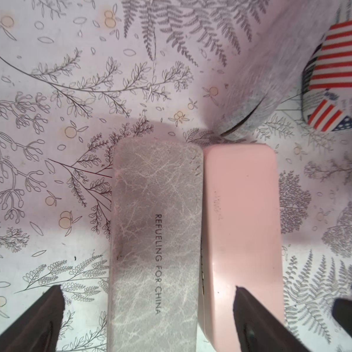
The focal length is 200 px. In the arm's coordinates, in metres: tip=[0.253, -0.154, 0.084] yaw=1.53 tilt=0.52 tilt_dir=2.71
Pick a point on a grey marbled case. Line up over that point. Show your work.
Grey marbled case: at (155, 228)
Where the gripper would land: (139, 258)
Offset right in the image ≈ 0.011 m
Offset up in the image ≈ 0.019 m
Image right, in the arm's axes = (cos(yaw), sin(yaw)) = (cos(1.53), sin(1.53)) = (0.041, 0.999)
Image up, in the arm's axes = (-sin(yaw), cos(yaw)) = (-0.999, 0.041)
Move = offset right · image right + offset up · image up = 0.011 · (0.041, 0.999) + 0.019 · (-0.999, 0.041) = (-0.019, 0.012) m
New position = tip + move = (0.253, -0.154) + (-0.019, 0.012) = (0.234, -0.142) m
Distance to move = √((-0.019)² + 0.012²) = 0.022 m
Lined up before the move (within 0.02 m)? 0.022 ≥ 0.02, so no
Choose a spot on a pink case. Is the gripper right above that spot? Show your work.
Pink case: at (241, 213)
Where the gripper would land: (139, 258)
Offset right in the image ≈ 0.083 m
Offset up in the image ≈ 0.026 m
Image right, in the arm's axes = (cos(yaw), sin(yaw)) = (cos(1.53), sin(1.53)) = (0.041, 0.999)
Image up, in the arm's axes = (-sin(yaw), cos(yaw)) = (-0.999, 0.041)
Move = offset right · image right + offset up · image up = 0.083 · (0.041, 0.999) + 0.026 · (-0.999, 0.041) = (-0.023, 0.084) m
New position = tip + move = (0.253, -0.154) + (-0.023, 0.084) = (0.230, -0.070) m
Distance to move = √((-0.023)² + 0.084²) = 0.087 m
Lined up (within 0.02 m)? 0.087 ≥ 0.02, so no
